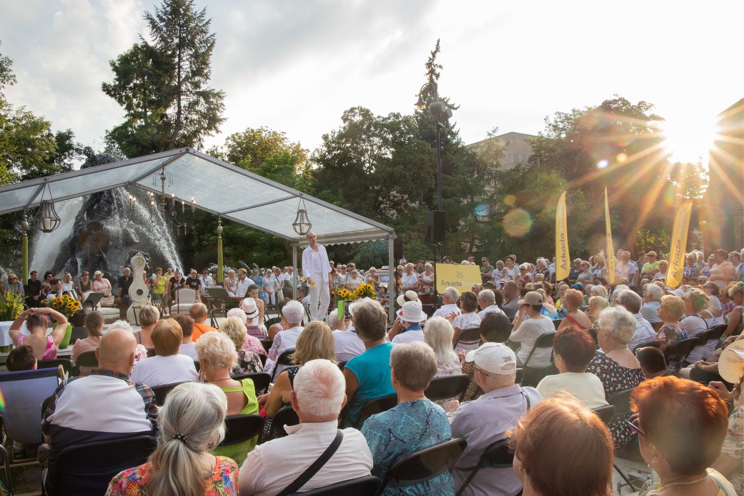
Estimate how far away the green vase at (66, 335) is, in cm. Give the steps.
Endpoints: (71, 323), (60, 349)
Physical size ≈ 39.4 cm
Size in pixels = √((71 − 60)² + (349 − 323)²) = 28 px
Focal length ≈ 520 px
Distance = focal length × physical size ÷ size in pixels = 520 × 39.4 ÷ 28 = 731.7 cm
